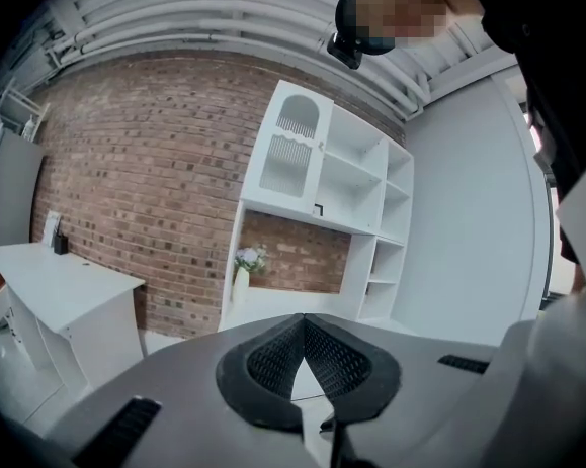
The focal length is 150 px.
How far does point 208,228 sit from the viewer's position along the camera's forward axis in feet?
2.643

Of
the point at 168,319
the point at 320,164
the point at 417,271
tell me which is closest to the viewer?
the point at 320,164

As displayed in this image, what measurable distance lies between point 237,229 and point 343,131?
86.8cm

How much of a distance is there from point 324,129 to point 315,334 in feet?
2.606

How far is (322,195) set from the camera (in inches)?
35.96

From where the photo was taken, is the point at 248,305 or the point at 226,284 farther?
the point at 248,305

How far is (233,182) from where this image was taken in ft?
2.742

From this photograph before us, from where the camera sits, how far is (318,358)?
85 mm

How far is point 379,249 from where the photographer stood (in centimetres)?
103.1

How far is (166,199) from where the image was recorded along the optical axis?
28.65 inches

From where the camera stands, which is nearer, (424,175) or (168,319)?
(168,319)

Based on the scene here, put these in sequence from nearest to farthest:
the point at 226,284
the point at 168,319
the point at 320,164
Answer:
the point at 226,284 < the point at 320,164 < the point at 168,319

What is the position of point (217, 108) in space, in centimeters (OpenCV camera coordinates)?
(-49.6, -80.6, 77.4)

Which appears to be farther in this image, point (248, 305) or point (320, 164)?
point (248, 305)

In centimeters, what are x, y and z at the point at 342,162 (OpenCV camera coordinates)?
(24.4, -36.1, 70.0)

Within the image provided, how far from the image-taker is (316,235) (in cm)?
98.5

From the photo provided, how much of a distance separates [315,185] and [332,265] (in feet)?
2.014

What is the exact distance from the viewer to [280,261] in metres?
0.925

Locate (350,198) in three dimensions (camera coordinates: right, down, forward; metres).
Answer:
(0.387, -0.242, 0.974)

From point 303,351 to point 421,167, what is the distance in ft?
5.455

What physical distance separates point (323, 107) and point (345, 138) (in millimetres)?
342

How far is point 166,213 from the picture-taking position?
73.1cm

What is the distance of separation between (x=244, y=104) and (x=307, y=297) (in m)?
1.318
